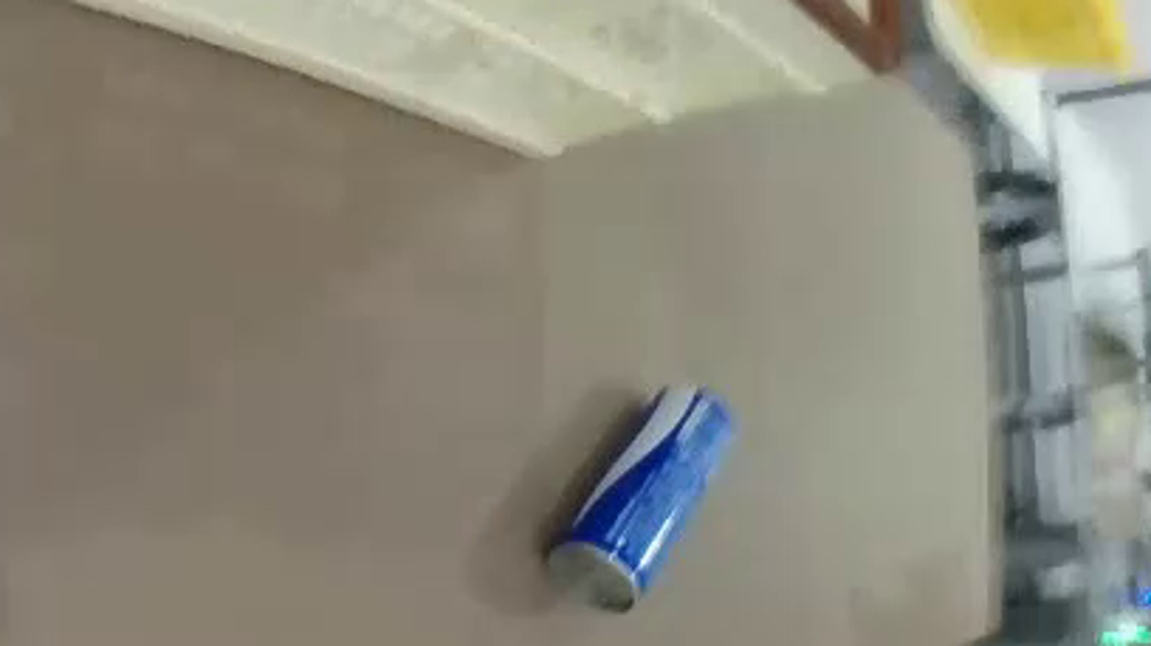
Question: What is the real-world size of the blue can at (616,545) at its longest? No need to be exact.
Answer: Approx. 133 mm

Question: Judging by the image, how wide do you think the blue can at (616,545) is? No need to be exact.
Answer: Approx. 50 mm

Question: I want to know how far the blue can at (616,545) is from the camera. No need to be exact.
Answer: Approx. 497 mm

